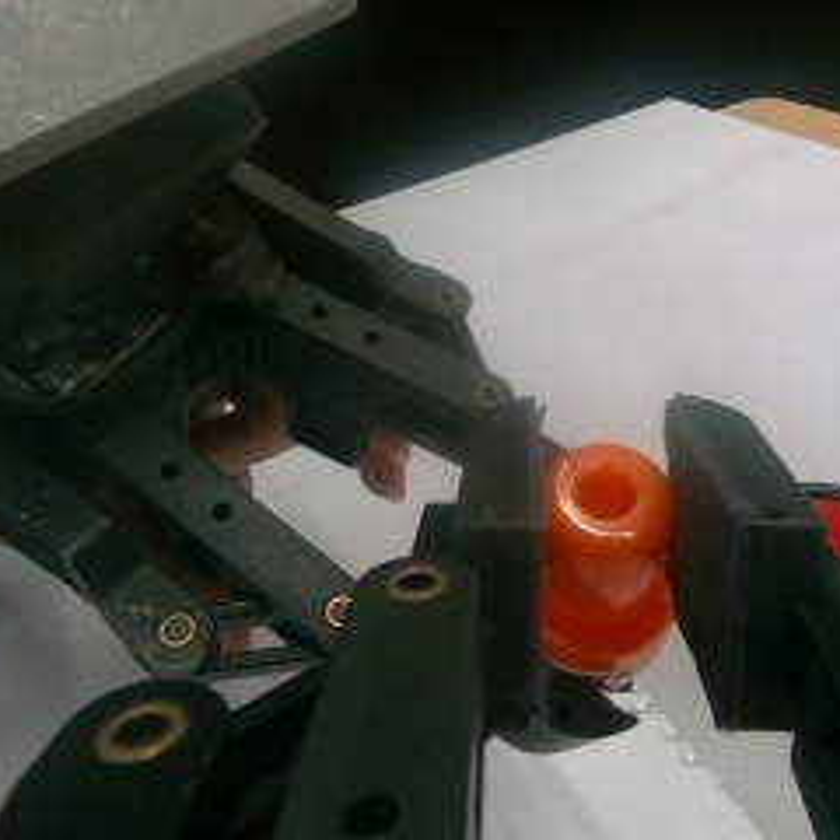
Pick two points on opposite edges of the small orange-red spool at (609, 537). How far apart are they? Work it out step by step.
True size ≈ 3.1 cm
Opposite edges: (605, 684), (612, 446)
Size in pixels = sqrt((612 - 605)^2 + (684 - 446)^2) = 238 px
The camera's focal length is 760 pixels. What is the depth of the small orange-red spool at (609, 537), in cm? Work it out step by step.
Distance = focal length * true size / size in pixels = 760 * 3.1 / 238 = 9.9 cm
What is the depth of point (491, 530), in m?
0.07
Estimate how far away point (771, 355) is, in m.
0.32
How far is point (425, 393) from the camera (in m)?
0.14
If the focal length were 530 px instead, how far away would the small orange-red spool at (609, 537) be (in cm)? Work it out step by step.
Distance = focal length * true size / size in pixels = 530 * 3.1 / 238 = 6.9 cm
